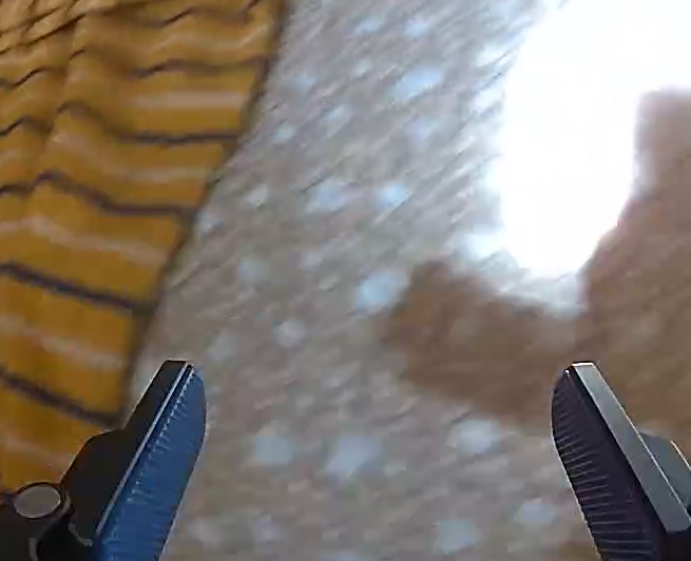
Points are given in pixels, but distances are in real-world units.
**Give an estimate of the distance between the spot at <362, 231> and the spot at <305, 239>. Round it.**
approx 2 centimetres

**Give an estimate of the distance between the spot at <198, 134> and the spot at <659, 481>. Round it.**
approx 26 centimetres

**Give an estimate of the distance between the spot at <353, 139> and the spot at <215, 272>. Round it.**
approx 8 centimetres

